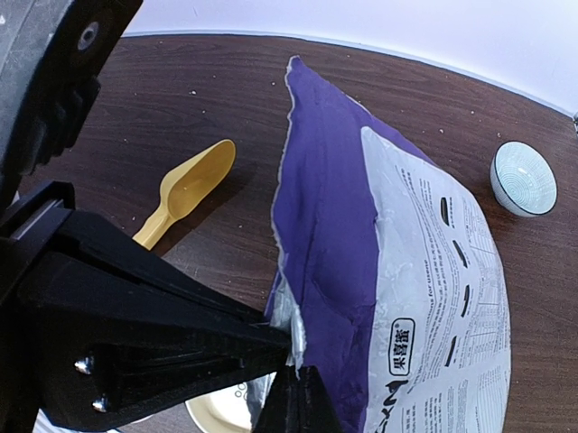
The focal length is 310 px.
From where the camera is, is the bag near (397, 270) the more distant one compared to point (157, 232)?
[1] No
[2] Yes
1
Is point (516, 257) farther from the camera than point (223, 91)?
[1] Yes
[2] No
2
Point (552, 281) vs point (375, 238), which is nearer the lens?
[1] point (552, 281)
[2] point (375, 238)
2
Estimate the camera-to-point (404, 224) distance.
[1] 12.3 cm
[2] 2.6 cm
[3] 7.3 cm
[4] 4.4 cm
1
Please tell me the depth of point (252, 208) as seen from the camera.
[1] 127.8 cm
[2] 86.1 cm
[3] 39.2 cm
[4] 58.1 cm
3
